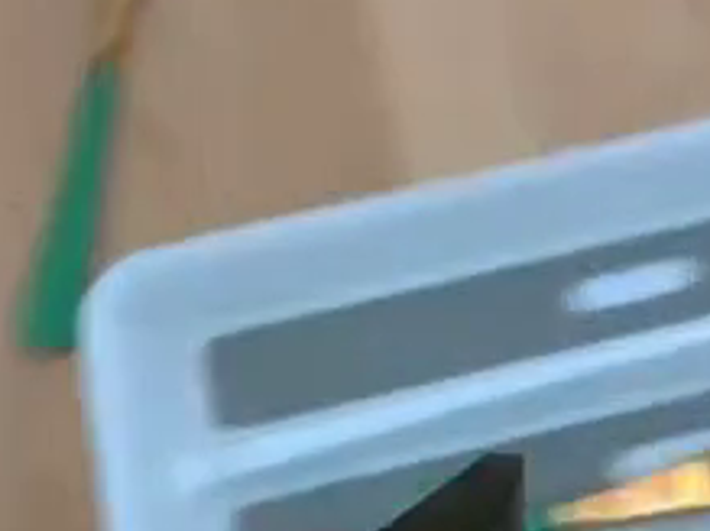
**Not the pixel distance, the real one: how far is pixel (x=478, y=234) from pixel (x=646, y=516)?**
10.4cm

**Give the 3D distance separating pixel (x=11, y=354) and pixel (x=630, y=131).**
22.2cm

**What's the 3D distance pixel (x=24, y=189) to pixel (x=643, y=160)?**
21.5cm

**How far does pixel (x=11, y=354) lie from the point of view of this shot?**
38.6cm

**Find the depth of pixel (x=24, y=189).**
40.0cm

